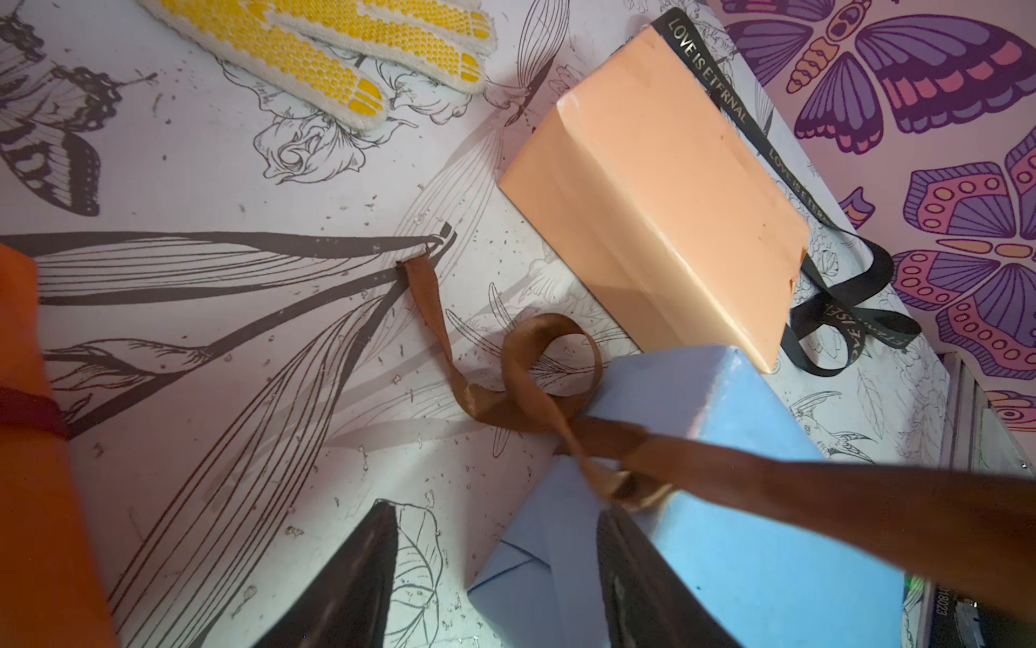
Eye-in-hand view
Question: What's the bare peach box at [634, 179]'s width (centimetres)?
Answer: about 16.5 cm

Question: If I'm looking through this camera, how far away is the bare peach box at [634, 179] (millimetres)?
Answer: about 179 mm

